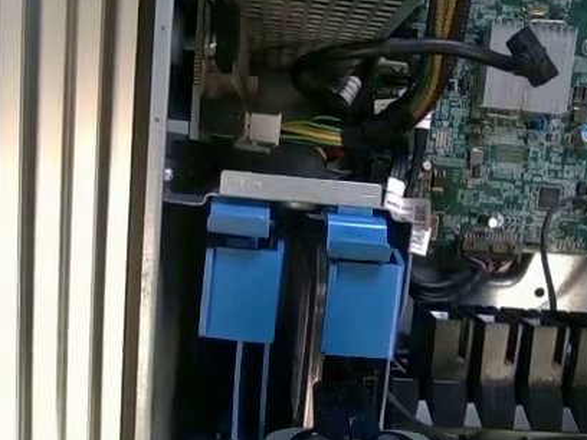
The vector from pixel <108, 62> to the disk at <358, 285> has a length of 210 mm.
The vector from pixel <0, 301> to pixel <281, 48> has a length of 212 mm.
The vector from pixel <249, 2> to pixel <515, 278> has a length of 217 mm.
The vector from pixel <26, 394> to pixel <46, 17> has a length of 208 mm.
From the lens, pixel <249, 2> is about 171 mm away.
